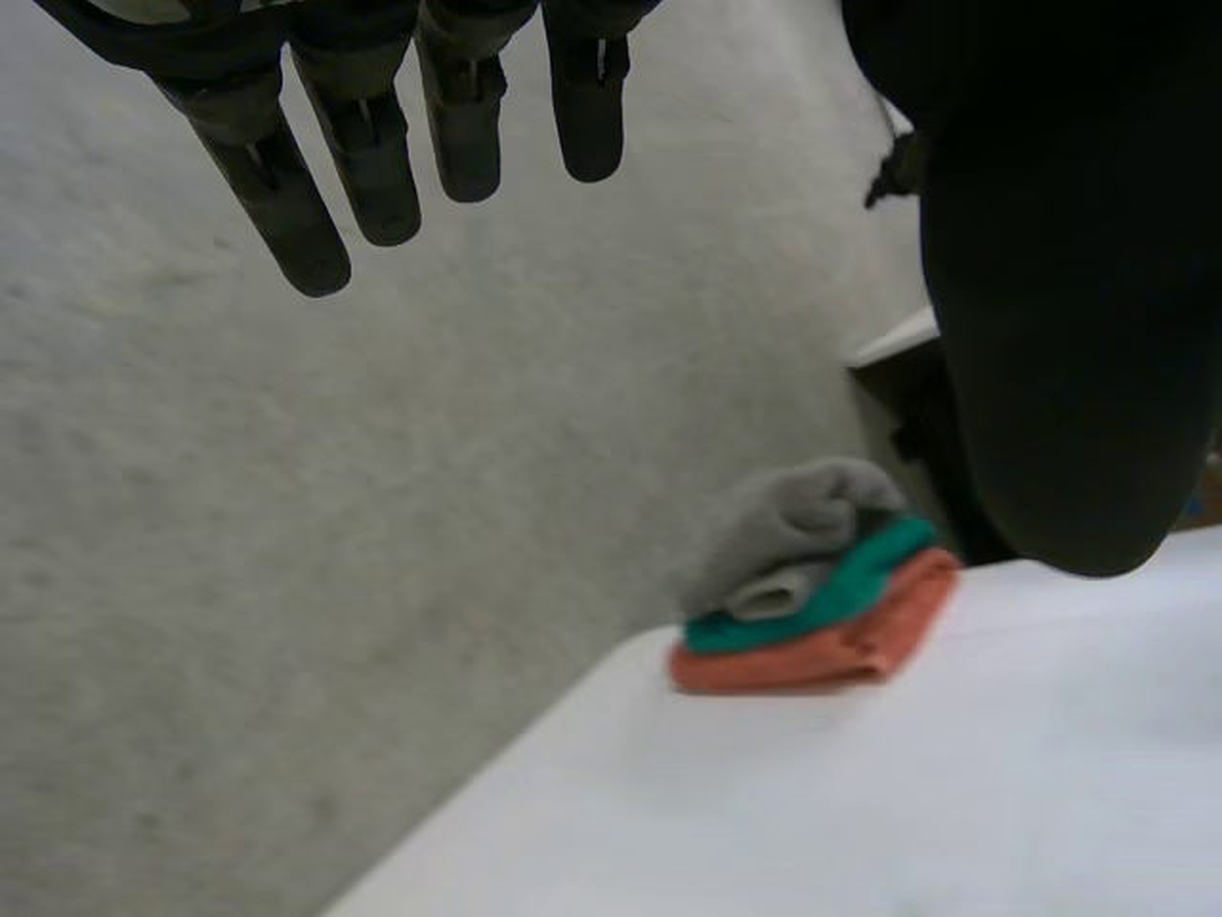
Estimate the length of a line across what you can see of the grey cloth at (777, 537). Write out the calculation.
Actual size ≈ 19.2 cm
Opposite edges: (696, 616), (857, 461)
Size in pixels = sqrt((857 - 696)^2 + (616 - 461)^2) = 223 px
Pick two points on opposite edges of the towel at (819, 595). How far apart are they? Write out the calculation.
Actual size ≈ 23.2 cm
Opposite edges: (702, 653), (935, 538)
Size in pixels = sqrt((935 - 702)^2 + (653 - 538)^2) = 260 px
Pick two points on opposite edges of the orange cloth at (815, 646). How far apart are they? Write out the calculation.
Actual size ≈ 24.2 cm
Opposite edges: (692, 693), (946, 598)
Size in pixels = sqrt((946 - 692)^2 + (693 - 598)^2) = 271 px
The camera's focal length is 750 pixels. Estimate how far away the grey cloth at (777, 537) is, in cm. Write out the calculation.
Distance from the camera = focal length * actual size / size in pixels = 750 * 19.2 / 223 = 64.6 cm
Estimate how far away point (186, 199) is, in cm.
71.6
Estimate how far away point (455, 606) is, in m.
0.812
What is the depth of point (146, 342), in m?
0.657
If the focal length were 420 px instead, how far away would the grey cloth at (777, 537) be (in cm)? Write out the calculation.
Distance from the camera = focal length * actual size / size in pixels = 420 * 19.2 / 223 = 36.2 cm
